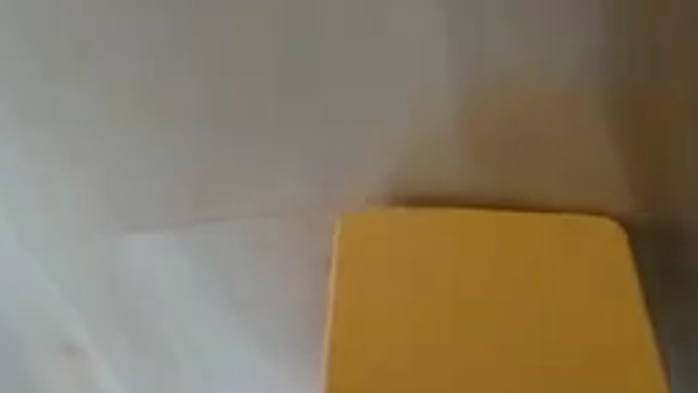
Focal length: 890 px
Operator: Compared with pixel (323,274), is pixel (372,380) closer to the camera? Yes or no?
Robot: yes
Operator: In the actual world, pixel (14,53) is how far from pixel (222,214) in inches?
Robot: approximately 1.0 inches
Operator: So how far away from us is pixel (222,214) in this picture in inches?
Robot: approximately 3.8 inches
